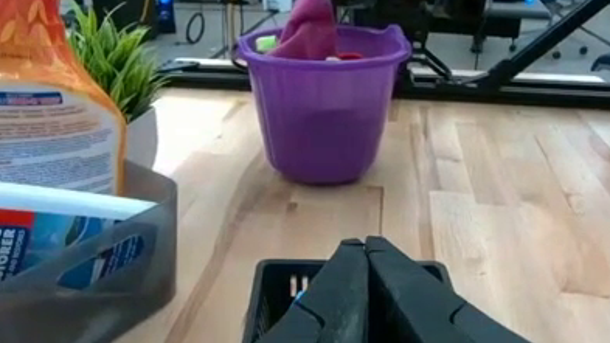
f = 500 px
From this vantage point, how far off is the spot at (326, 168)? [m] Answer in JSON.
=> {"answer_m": 0.481}
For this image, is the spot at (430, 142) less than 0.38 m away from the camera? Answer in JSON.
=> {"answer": false}
